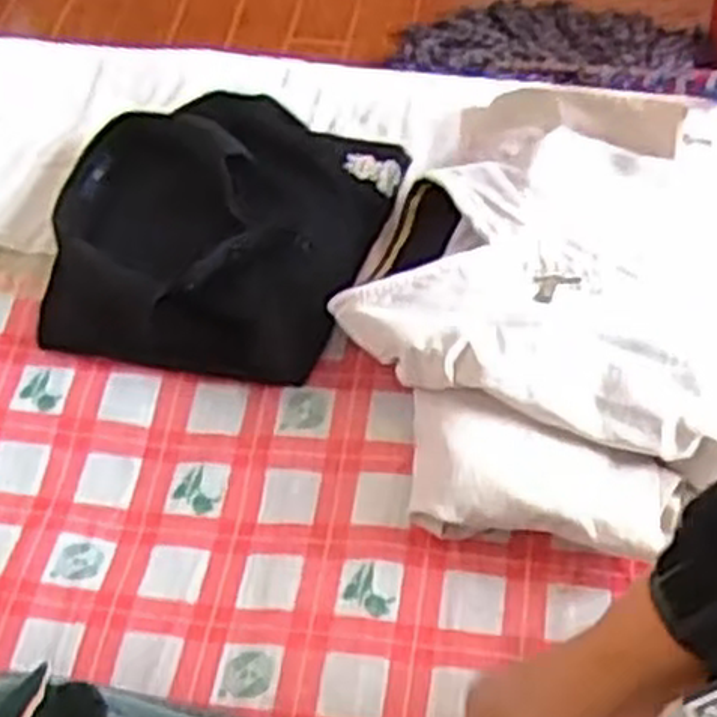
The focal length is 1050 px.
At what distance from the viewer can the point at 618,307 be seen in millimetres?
697

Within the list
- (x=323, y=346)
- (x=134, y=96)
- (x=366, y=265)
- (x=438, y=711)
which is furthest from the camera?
(x=134, y=96)

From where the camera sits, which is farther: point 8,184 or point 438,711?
point 8,184

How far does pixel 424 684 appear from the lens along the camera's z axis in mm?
616

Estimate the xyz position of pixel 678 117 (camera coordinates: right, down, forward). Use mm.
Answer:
(242, -180, 815)

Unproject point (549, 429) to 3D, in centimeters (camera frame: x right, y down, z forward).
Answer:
(12.2, 4.6, 66.8)

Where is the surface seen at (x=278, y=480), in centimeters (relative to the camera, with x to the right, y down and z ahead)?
(-5.4, 8.4, 71.5)

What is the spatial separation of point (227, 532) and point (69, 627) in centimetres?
11.8

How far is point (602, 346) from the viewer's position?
67.2cm

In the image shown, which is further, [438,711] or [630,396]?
[630,396]

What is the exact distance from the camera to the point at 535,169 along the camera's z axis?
767 millimetres

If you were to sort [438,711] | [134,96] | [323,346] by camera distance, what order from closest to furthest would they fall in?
[438,711], [323,346], [134,96]

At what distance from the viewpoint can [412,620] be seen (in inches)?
25.33

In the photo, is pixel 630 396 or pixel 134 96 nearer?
pixel 630 396

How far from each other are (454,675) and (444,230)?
0.321 metres

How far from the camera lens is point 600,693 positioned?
431 mm

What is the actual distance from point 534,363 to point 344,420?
0.472 feet

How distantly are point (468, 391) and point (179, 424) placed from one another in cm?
21.6

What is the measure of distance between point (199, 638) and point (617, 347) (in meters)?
0.324

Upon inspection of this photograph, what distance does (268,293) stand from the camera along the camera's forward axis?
2.471 ft

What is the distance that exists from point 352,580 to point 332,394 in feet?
0.473

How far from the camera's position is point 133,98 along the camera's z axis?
0.917 metres

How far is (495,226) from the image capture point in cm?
74.9
